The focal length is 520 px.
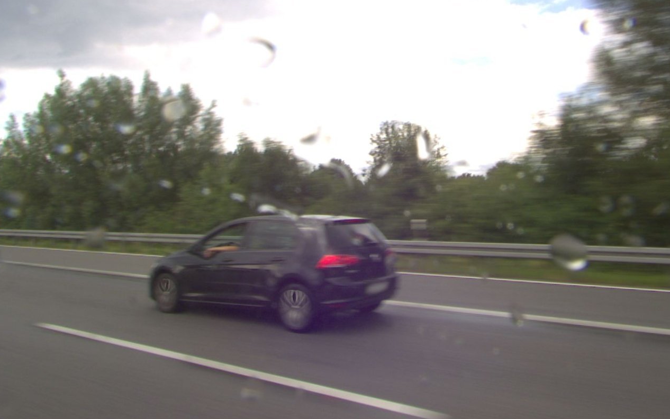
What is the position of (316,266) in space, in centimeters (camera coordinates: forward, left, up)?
(631, 22, -67)

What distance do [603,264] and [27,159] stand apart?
104 ft

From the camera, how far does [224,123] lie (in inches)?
1235

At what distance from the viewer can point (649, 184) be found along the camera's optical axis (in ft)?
38.7

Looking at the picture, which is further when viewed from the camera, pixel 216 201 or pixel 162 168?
pixel 162 168

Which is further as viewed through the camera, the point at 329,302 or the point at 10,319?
the point at 10,319

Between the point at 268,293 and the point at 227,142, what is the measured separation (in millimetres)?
26487

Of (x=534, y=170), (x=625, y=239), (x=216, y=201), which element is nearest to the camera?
(x=625, y=239)

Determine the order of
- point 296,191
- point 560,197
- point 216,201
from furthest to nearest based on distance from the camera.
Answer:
point 216,201 > point 296,191 > point 560,197

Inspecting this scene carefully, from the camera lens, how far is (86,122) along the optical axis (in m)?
29.3

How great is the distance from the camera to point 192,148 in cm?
2935

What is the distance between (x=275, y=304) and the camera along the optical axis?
6748 millimetres

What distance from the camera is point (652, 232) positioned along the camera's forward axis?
505 inches

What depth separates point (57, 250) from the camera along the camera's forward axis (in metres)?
22.2

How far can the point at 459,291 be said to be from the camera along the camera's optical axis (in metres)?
9.64

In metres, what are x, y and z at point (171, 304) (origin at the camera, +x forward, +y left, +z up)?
(8.89, 2.70, -1.51)

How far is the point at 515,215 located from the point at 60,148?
2403 centimetres

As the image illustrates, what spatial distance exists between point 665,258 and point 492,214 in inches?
197

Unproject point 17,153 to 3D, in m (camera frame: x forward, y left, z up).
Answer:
(33.97, 19.57, 3.37)

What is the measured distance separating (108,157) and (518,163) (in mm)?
20289

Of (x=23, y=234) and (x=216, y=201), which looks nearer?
(x=216, y=201)

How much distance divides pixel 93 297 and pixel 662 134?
12553 millimetres

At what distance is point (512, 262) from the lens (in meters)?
12.5
